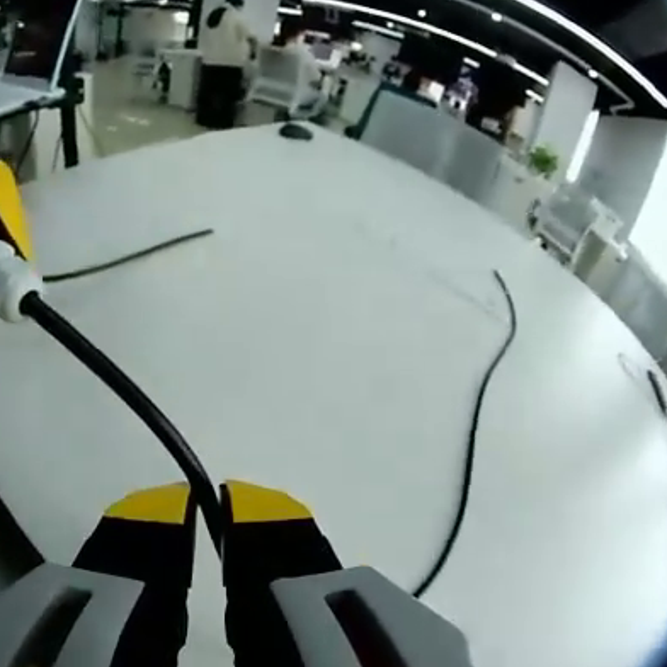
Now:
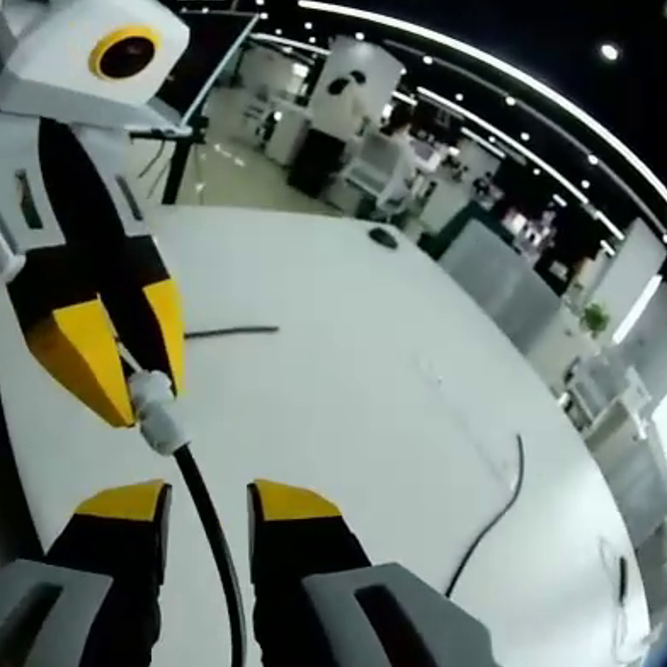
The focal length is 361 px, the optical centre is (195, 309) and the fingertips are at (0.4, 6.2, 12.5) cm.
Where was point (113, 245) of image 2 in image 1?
out of view
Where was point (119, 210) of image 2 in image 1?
out of view
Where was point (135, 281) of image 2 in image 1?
out of view
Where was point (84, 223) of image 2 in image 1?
out of view
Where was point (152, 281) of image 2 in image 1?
out of view
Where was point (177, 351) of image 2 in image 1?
[21, 224]
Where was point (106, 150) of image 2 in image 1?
out of view
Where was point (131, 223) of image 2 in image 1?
out of view
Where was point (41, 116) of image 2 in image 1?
out of view
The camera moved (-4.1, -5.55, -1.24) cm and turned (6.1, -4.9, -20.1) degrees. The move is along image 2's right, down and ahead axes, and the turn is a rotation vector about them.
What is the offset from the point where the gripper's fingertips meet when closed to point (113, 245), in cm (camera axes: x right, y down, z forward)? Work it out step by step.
Same point in image 1: out of view, so can't triangulate
Depth by eye ~ 14.1 cm
Right of the camera = (x - centre x) * depth / focal length = (113 - 195) * 14.1 / 361 = -3.2 cm
Down from the camera = (y - centre y) * depth / focal length = (245 - 309) * 14.1 / 361 = -2.5 cm
Offset = (right, down, depth) - fingertips = (-3.2, -2.5, 14.1) - (0.4, 6.2, 12.5) = (-3.6, -8.7, 1.6) cm
Would closing now pinch that exact spot? no
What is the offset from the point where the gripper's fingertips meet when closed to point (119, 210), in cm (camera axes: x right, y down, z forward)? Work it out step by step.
Same point in image 1: out of view, so can't triangulate
Depth by eye ~ 14.5 cm
Right of the camera ~ -3.2 cm
Down from the camera ~ -4.2 cm
Offset = (right, down, depth) - fingertips = (-3.2, -4.2, 14.5) - (0.4, 6.2, 12.5) = (-3.6, -10.4, 2.0) cm
Would closing now pinch that exact spot? no
